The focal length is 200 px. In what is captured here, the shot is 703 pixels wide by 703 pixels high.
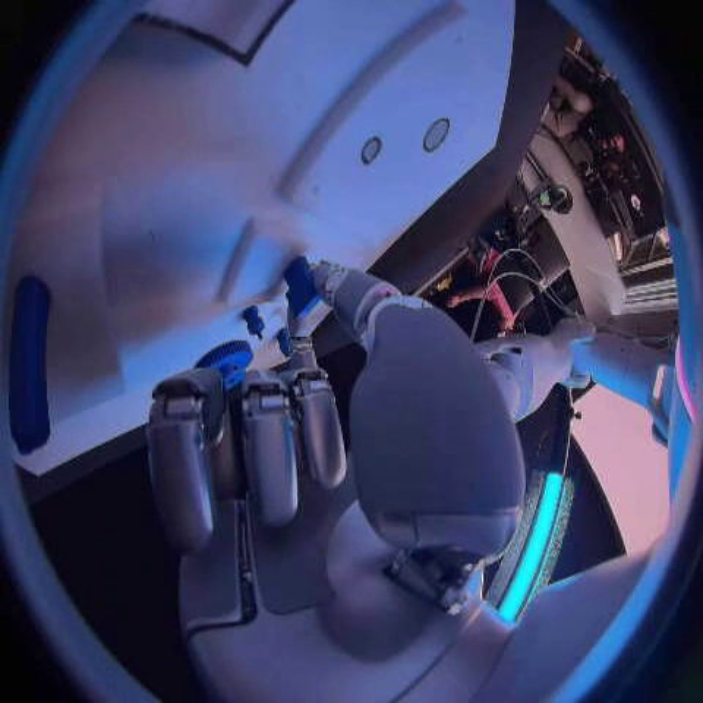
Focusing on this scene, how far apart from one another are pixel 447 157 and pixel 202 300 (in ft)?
0.622

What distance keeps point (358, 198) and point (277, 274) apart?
0.213 ft

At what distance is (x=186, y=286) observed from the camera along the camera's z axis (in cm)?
8.2

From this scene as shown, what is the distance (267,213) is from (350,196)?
0.161 ft

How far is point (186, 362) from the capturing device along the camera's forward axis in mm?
134

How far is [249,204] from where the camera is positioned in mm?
74

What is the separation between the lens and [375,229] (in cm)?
15.3

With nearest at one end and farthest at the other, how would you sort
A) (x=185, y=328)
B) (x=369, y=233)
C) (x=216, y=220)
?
(x=216, y=220)
(x=185, y=328)
(x=369, y=233)

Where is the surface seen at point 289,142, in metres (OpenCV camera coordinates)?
(-0.023, -0.067, 0.060)

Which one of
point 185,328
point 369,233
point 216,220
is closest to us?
point 216,220

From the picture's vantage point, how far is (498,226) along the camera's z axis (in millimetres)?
418

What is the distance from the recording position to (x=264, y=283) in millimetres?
121

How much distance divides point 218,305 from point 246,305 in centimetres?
2.6

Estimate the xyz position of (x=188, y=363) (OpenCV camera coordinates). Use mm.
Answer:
(-135, 9, 137)

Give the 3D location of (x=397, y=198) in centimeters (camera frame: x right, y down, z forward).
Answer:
(3.9, -9.4, 13.1)

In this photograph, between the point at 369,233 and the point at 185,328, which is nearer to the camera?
the point at 185,328

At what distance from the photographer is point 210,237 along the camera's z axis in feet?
0.238

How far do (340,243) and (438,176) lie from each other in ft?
0.320

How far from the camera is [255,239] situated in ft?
0.283

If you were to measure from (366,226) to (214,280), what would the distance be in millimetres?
111

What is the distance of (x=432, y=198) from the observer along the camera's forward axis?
159 millimetres

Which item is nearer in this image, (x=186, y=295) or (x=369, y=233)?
(x=186, y=295)
